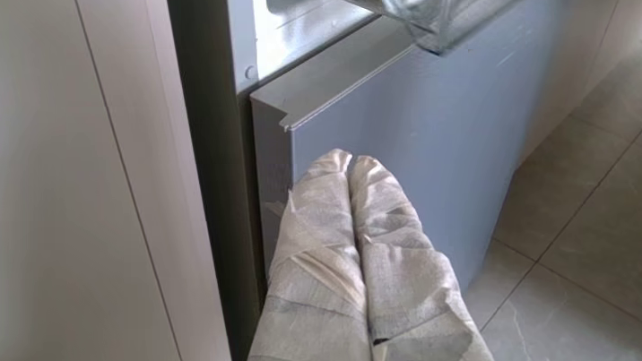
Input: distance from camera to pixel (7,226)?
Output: Around 15.5 inches.
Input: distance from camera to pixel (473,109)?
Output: Around 30.5 inches.
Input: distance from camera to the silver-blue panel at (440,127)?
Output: Around 27.9 inches.
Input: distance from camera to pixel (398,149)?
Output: Around 25.2 inches.
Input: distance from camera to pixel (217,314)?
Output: Around 26.7 inches.
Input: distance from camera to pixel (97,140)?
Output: Around 16.7 inches.
